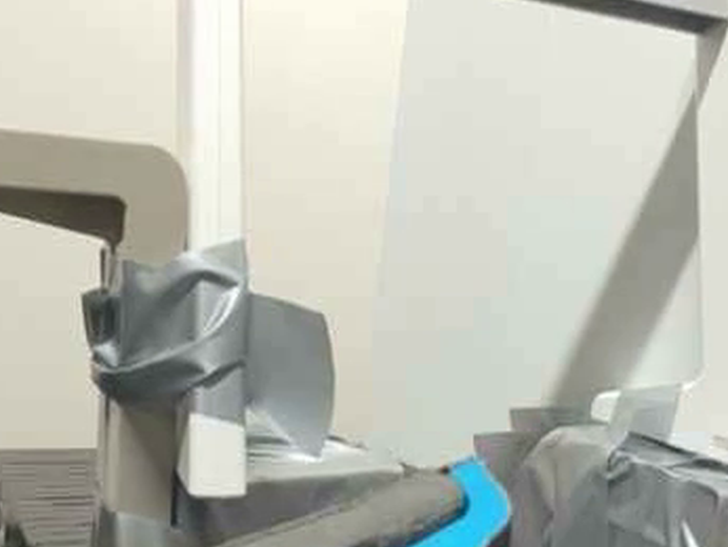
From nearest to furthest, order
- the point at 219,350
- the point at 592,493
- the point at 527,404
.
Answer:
the point at 219,350
the point at 592,493
the point at 527,404

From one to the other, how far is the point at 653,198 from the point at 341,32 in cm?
75.3

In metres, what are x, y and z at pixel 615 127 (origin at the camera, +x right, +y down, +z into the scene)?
(0.150, -0.087, 0.561)

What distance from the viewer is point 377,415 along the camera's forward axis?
2.339 feet

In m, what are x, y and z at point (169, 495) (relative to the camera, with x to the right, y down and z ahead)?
(-0.073, 0.083, 0.339)

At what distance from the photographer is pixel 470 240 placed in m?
0.650

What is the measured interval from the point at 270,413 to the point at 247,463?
0.037m

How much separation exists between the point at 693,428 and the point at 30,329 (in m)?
0.829

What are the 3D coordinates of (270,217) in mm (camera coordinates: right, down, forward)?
(-119, -70, 1183)

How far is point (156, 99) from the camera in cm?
112.0

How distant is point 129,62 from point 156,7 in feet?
0.236

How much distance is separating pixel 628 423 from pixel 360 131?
794 millimetres

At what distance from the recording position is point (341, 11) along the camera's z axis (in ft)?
3.982

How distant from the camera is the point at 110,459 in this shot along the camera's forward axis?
34.0cm

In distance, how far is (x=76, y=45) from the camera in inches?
42.75

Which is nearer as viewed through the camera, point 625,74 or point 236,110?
point 236,110

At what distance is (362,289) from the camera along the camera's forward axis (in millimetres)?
1230

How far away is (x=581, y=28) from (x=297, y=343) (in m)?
0.363

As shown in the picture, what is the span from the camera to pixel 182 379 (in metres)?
0.319

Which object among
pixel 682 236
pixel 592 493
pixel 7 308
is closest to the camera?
pixel 592 493

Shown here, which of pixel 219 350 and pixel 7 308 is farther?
pixel 7 308

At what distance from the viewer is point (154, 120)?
1.120 meters

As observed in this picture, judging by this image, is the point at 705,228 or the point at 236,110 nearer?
the point at 236,110
